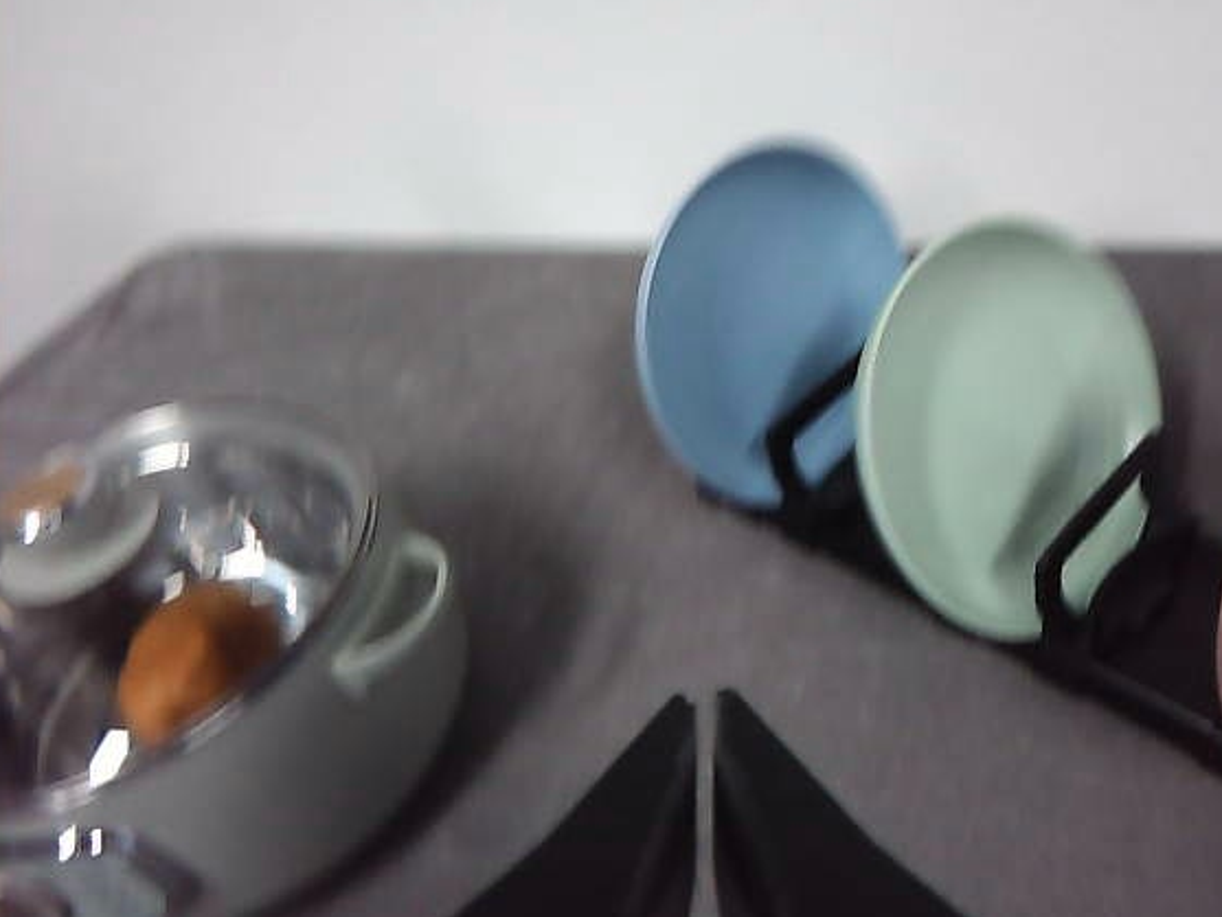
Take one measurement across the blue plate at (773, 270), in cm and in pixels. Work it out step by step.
Actual span ≈ 18.5 cm
Edge pixels: (674, 452), (832, 156)
Apparent span = sqrt((832 - 674)^2 + (452 - 156)^2) = 336 px
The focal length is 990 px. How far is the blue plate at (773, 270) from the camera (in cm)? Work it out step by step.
Distance from the camera = focal length * actual span / apparent span = 990 * 18.5 / 336 = 54.5 cm
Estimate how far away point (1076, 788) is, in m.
0.440
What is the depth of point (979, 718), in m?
0.473
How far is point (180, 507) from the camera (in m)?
0.545
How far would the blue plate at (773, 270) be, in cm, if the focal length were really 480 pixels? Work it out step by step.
Distance from the camera = focal length * actual span / apparent span = 480 * 18.5 / 336 = 26.4 cm
